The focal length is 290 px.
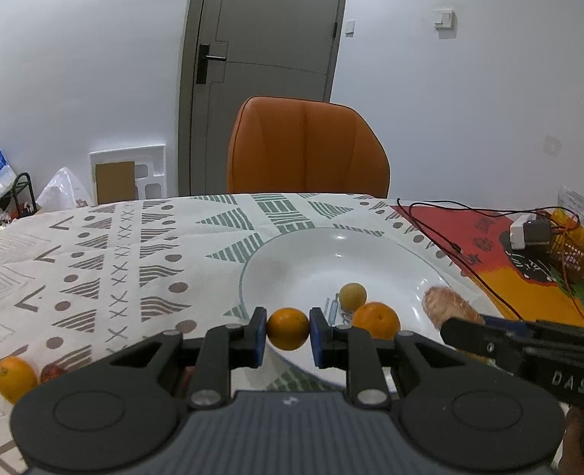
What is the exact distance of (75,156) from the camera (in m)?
1.226

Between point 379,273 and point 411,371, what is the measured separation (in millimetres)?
239

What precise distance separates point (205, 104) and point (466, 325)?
62.60 inches

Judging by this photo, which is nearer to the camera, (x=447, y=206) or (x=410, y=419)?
(x=410, y=419)

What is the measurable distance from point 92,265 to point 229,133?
142.2cm

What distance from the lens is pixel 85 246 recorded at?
0.287m

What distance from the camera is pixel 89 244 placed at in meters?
0.292

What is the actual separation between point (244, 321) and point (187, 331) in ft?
0.166

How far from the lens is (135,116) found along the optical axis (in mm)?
1278

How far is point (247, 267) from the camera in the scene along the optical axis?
0.807 feet

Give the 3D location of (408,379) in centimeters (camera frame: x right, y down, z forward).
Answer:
(3.5, 4.2, 7.2)

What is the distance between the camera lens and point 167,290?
247 millimetres

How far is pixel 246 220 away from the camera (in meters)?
0.384

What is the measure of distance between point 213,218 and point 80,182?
149.4cm

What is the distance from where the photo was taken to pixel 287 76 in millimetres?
1459

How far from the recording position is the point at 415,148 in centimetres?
104.7

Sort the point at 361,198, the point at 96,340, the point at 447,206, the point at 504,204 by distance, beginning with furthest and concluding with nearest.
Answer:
the point at 504,204, the point at 447,206, the point at 361,198, the point at 96,340

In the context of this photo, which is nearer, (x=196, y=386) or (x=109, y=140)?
(x=196, y=386)

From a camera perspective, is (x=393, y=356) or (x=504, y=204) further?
(x=504, y=204)

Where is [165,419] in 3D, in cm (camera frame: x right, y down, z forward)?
(-2.8, 3.9, 4.8)

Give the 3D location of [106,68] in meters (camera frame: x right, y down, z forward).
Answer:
(-0.988, -0.917, 1.067)

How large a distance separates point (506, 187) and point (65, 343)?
3.404 ft

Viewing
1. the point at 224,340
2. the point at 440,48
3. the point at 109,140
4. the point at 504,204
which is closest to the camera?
the point at 224,340
